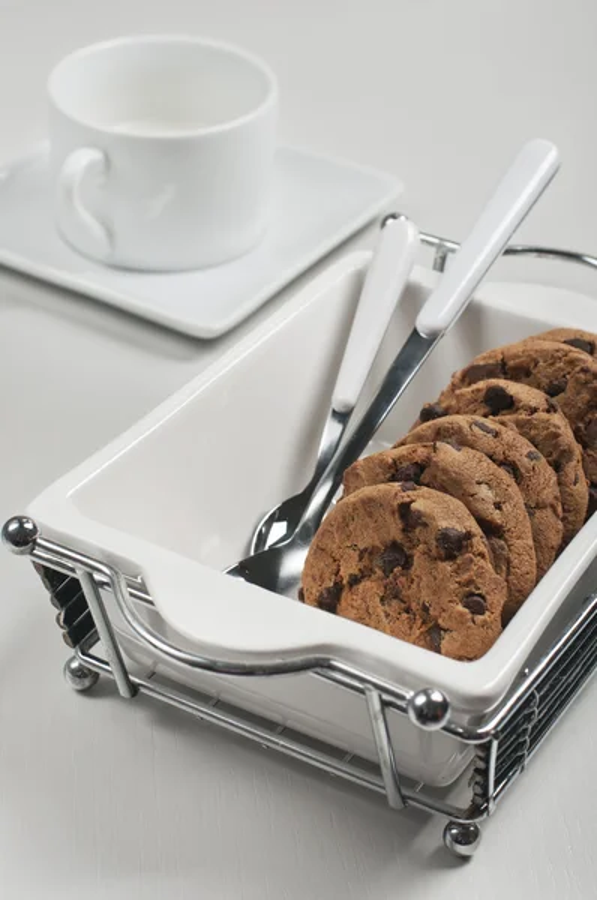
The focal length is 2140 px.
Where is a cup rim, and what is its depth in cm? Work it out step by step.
Position in the image: (167, 38)
Edge pixels: (47, 80), (278, 89)
Span in pixels = √((278 - 47)² + (89 - 80)²) = 231 px
Actual span ≈ 8.6 cm
Distance = focal length × actual span / span in pixels = 2140 × 8.6 / 231 = 79.7 cm
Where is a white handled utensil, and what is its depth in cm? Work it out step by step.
Position in the image: (411, 353)
Edge pixels: (263, 587), (546, 141)
Span in pixels = √((546 - 263)² + (587 - 141)²) = 528 px
Actual span ≈ 17.2 cm
Distance = focal length × actual span / span in pixels = 2140 × 17.2 / 528 = 69.7 cm
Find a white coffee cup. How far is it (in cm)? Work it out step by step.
Position in the image: (162, 150)
Edge pixels: (162, 36), (162, 267)
Span in pixels = 267 - 36 = 231 px
Actual span ≈ 8.6 cm
Distance = focal length × actual span / span in pixels = 2140 × 8.6 / 231 = 79.7 cm
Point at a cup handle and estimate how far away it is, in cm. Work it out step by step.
Position in the image: (74, 197)
Edge pixels: (75, 150), (96, 251)
Span in pixels = √((96 - 75)² + (251 - 150)²) = 103 px
Actual span ≈ 3.7 cm
Distance = focal length × actual span / span in pixels = 2140 × 3.7 / 103 = 76.9 cm
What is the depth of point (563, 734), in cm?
63.6
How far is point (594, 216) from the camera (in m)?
0.866
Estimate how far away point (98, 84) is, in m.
0.831
